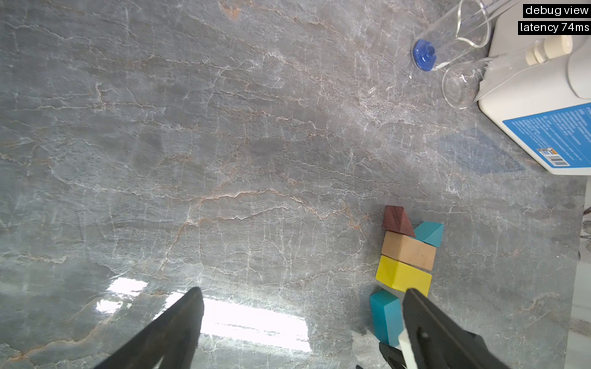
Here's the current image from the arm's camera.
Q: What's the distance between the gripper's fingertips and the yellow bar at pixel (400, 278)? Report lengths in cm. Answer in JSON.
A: {"value_cm": 19.3}
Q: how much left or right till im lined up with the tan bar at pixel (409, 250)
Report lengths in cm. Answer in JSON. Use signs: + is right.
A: {"right_cm": 13.0}
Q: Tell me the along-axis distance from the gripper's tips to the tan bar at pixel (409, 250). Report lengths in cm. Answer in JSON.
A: {"value_cm": 12.3}
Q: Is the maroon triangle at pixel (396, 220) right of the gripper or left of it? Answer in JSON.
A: {"value": "right"}
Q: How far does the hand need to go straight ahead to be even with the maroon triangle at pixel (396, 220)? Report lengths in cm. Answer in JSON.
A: {"value_cm": 14.2}
